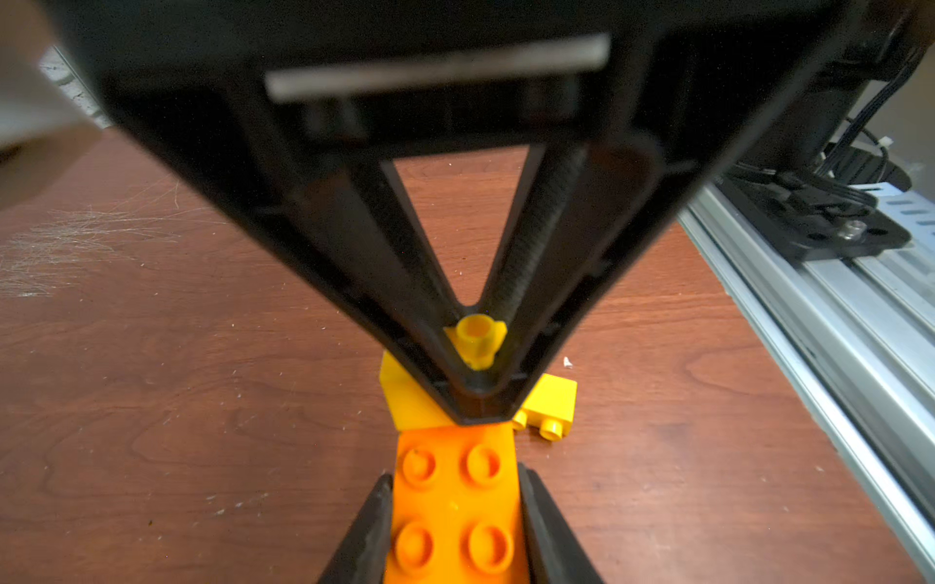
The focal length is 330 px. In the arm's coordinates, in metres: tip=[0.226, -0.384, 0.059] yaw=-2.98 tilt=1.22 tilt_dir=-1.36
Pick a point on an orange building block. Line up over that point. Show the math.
Orange building block: at (459, 542)
Going straight down, the gripper lands at: (460, 486)
Offset right in the image: about 0.001 m
Offset up in the image: about -0.014 m
Image right, in the arm's axes = (cos(yaw), sin(yaw)) = (cos(-2.98), sin(-2.98)) = (-0.987, -0.161)
Image up, in the arm's axes = (-sin(yaw), cos(yaw)) = (0.161, -0.987)
Move = offset right * image right + offset up * image up = 0.001 * (-0.987, -0.161) + (-0.014) * (0.161, -0.987) = (-0.003, 0.014) m
Target = tip + move = (0.226, -0.384) + (-0.003, 0.014) = (0.223, -0.370) m
Distance to move = sqrt((-0.003)^2 + 0.014^2) = 0.014 m
Already lined up (within 0.02 m)? 0.014 < 0.02, so yes
